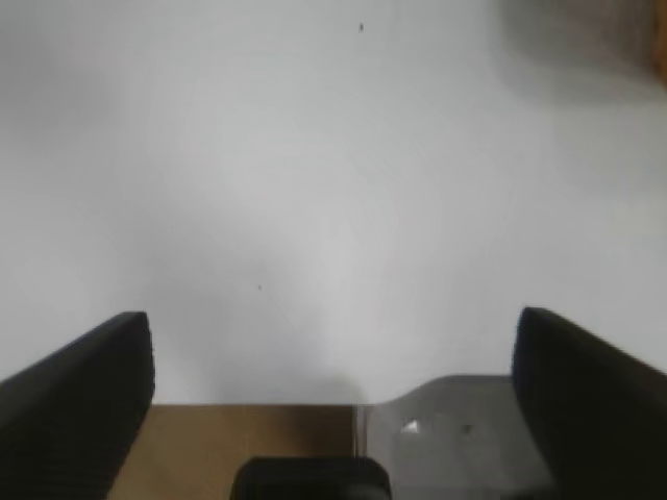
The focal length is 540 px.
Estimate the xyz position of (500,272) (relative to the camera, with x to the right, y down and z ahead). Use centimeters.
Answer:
(9.7, 2.2, 32.5)

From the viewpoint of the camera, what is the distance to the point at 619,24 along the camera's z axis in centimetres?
30.5

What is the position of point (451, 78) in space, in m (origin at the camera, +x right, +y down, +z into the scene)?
(0.064, -0.090, 0.309)

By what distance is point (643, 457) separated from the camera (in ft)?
0.257

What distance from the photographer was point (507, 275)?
1.066 feet

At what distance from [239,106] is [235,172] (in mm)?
37

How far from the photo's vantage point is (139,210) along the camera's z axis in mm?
314

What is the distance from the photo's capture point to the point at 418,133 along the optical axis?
312 mm

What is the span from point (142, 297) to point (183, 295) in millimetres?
25

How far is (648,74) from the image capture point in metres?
0.308

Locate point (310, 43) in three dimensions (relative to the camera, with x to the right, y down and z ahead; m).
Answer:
(-0.017, -0.108, 0.303)

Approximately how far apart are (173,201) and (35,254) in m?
0.087

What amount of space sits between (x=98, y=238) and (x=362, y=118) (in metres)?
0.169

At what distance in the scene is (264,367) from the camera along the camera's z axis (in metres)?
0.331

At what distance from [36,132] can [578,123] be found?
0.310 meters

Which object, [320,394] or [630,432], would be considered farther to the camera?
[320,394]

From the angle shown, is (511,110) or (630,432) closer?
(630,432)

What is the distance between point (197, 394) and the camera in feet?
1.094

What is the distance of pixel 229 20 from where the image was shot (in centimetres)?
30.0

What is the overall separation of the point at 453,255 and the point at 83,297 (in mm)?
222
